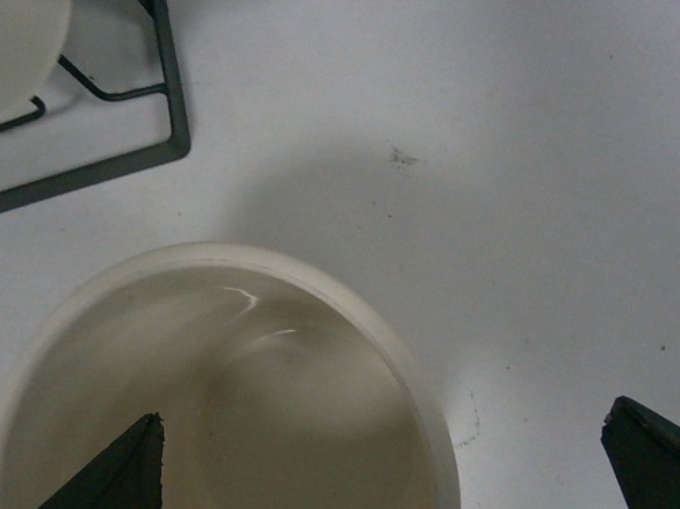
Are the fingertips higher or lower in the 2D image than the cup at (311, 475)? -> The fingertips are higher in the 2D image.
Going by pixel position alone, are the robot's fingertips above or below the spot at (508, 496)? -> In the picture, the robot's fingertips are above the spot at (508, 496).
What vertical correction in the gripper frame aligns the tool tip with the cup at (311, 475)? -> Shift 7.1 cm down.
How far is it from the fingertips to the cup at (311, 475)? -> 8.7 cm away.
